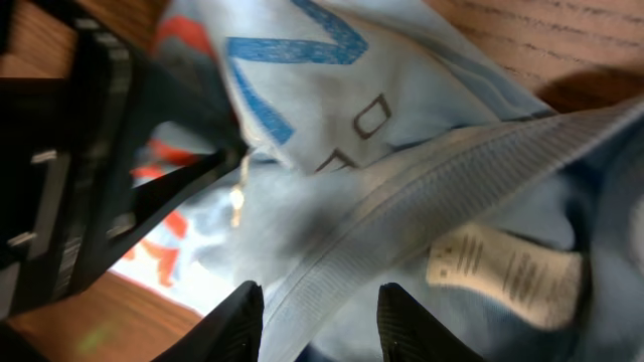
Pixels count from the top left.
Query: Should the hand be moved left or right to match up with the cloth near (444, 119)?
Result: right
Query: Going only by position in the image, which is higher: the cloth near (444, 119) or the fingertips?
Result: the cloth near (444, 119)
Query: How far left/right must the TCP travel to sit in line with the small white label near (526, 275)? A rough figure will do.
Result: right 0.07m
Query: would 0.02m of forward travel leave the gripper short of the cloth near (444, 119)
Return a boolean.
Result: true
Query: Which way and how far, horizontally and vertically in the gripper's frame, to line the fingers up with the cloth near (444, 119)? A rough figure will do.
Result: right 0.04m and up 0.05m
